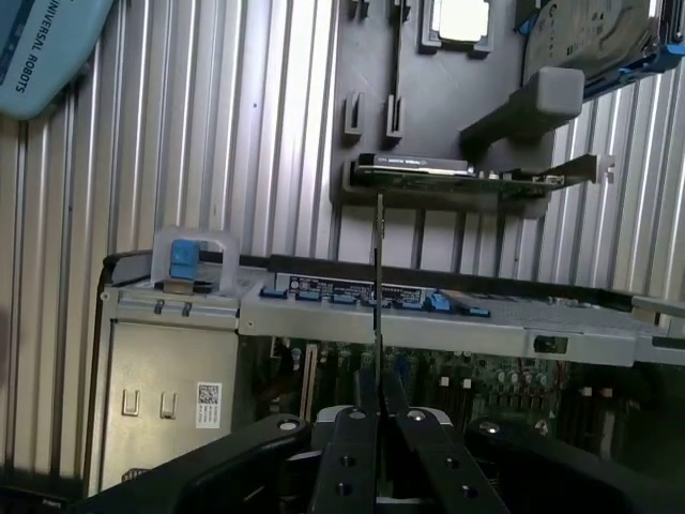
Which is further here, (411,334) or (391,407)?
(411,334)

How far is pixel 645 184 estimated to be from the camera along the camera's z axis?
1.353 ft

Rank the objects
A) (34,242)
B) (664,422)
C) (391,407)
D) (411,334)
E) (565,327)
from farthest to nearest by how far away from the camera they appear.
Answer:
(34,242)
(664,422)
(565,327)
(411,334)
(391,407)

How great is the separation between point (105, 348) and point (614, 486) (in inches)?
8.81

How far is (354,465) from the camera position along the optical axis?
0.277 ft

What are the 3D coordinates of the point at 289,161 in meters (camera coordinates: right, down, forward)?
(-0.047, -0.092, 0.384)

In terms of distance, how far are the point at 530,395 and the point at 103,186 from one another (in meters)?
0.436

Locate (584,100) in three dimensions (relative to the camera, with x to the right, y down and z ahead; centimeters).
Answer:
(18.4, -12.2, 31.5)

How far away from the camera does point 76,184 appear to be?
369 mm

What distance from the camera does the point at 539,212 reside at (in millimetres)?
399

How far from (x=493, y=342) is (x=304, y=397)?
7.77 inches

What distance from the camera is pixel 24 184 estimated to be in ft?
1.204

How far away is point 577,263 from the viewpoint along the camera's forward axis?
41.2cm

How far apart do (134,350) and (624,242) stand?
1.447ft

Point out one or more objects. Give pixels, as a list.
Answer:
- ram (378, 277)

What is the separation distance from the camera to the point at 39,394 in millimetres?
380

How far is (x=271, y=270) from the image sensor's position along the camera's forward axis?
1.231 feet

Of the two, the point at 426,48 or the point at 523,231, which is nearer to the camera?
the point at 426,48
